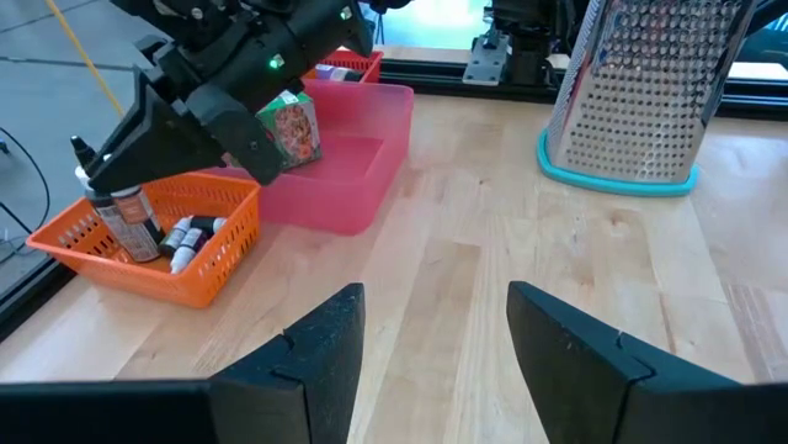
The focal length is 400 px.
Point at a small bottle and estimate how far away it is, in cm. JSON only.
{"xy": [168, 247], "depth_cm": 34.9}
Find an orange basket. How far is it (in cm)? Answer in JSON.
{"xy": [75, 238], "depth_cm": 33.9}
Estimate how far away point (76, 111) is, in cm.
251.9
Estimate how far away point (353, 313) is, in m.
0.087
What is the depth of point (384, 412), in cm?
25.6
